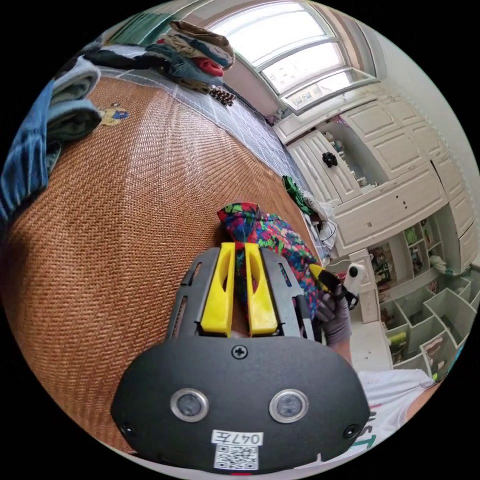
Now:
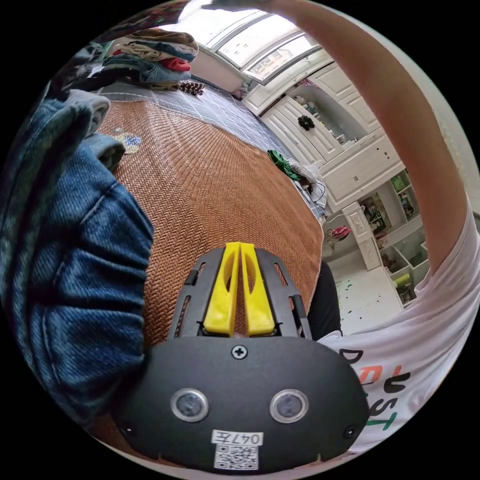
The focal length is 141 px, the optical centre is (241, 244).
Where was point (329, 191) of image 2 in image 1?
[339, 233]
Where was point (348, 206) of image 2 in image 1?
[356, 252]
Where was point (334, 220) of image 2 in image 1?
[339, 264]
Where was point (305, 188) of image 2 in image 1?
[315, 225]
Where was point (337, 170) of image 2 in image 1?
[351, 213]
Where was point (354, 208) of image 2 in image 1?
[362, 255]
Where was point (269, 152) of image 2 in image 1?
[284, 178]
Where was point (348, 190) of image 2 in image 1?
[359, 236]
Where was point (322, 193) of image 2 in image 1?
[332, 234]
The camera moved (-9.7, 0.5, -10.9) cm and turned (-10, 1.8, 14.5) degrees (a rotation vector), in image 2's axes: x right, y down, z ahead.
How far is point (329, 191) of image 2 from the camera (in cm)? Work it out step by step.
In image 1: (339, 233)
Lens distortion: too large to triangulate
Depth by eye: about 188.7 cm
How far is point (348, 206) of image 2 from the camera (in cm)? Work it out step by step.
In image 1: (356, 252)
Lens distortion: too large to triangulate
Depth by eye: about 175.7 cm
